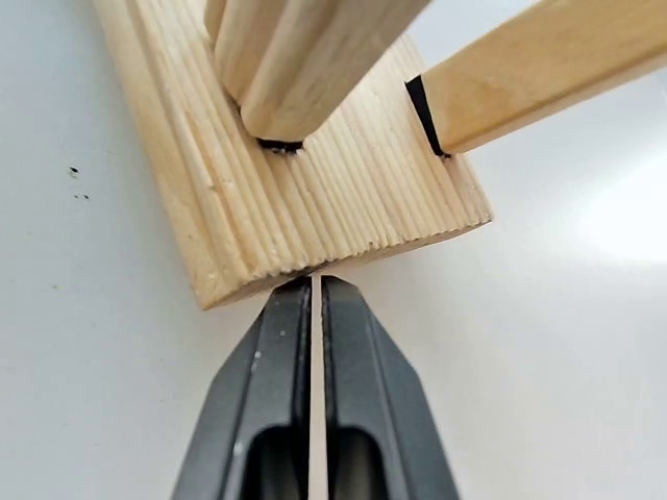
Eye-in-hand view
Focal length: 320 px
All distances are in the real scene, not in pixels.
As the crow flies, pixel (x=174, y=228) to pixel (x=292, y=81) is 2 inches.
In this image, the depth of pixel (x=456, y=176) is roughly 5 inches.
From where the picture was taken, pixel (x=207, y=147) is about 3 inches away.
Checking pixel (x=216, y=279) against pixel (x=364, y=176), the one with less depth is pixel (x=216, y=279).
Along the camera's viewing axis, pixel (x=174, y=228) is 3 inches out.
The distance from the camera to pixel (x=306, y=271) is 3 inches.
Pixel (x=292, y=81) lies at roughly 3 inches from the camera.
